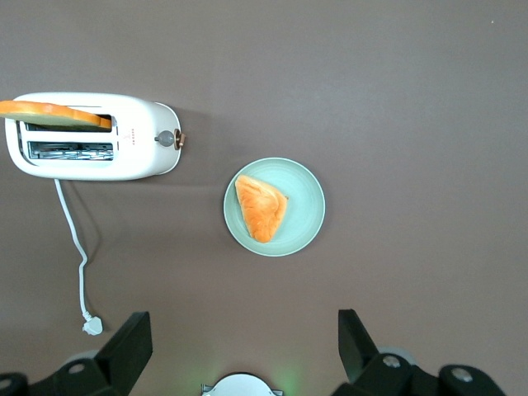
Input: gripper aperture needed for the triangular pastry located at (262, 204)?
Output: About 9.4 centimeters.
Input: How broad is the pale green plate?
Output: Best guess: 19.9 centimeters.
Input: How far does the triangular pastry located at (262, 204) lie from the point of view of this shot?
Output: The triangular pastry located at (262, 204) sits about 59.9 centimeters away.
